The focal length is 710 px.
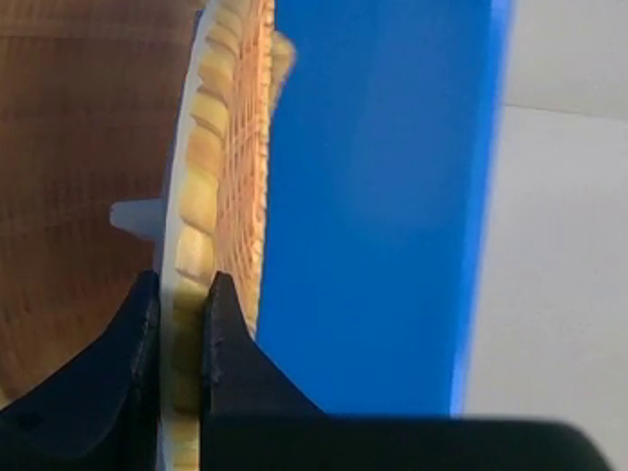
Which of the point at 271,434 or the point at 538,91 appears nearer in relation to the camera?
the point at 271,434

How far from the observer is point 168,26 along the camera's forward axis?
0.295 meters

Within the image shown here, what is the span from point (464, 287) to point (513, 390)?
1.473 ft

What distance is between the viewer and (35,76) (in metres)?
0.245

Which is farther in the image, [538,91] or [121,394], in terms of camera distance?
[538,91]

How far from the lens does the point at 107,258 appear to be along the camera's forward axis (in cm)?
28.4

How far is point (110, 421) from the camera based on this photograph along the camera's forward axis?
0.233 ft

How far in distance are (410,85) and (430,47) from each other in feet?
0.066

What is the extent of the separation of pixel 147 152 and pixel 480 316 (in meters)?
0.583

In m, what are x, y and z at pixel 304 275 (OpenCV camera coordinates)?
(-0.007, 0.023, 0.416)

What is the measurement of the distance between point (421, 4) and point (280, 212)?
0.137m

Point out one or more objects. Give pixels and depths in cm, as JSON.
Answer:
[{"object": "tray", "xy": [226, 125], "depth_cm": 13.1}, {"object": "bin", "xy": [397, 36], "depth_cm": 34.1}]

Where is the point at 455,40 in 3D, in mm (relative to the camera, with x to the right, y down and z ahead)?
(64, -90, 332)

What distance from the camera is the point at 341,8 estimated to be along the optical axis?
0.345 m

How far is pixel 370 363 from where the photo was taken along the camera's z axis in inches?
16.61

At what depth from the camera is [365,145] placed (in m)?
0.369

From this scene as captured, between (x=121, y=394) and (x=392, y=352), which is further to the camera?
(x=392, y=352)

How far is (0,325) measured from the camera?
24.0 cm
